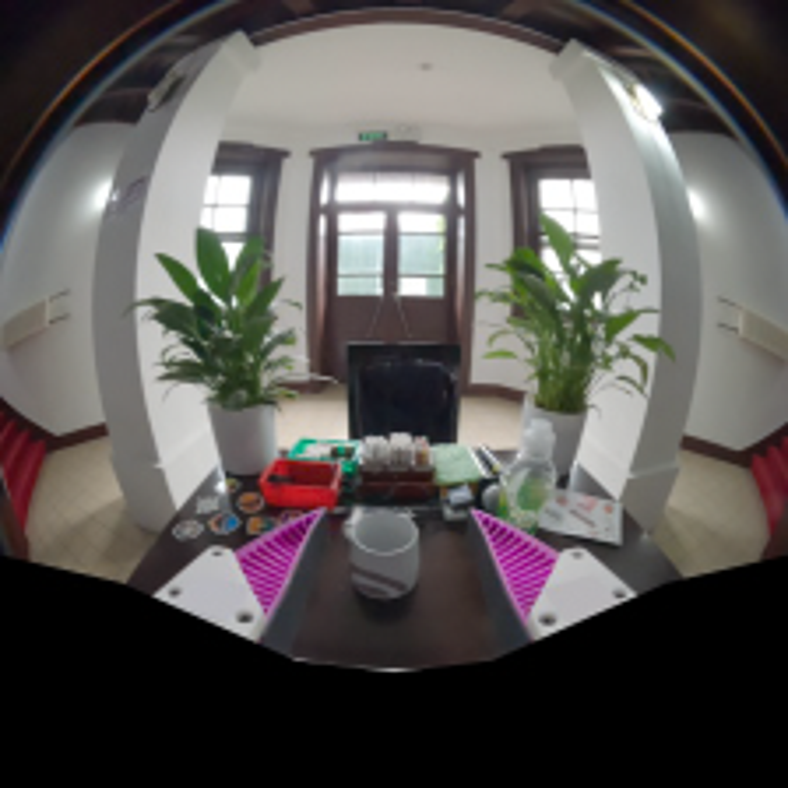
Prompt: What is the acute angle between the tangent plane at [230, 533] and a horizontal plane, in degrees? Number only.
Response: 0

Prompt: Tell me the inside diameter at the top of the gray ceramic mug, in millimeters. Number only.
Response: 74

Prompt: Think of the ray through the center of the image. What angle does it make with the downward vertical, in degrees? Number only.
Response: 72

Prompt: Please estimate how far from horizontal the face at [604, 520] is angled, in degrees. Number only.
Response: 2

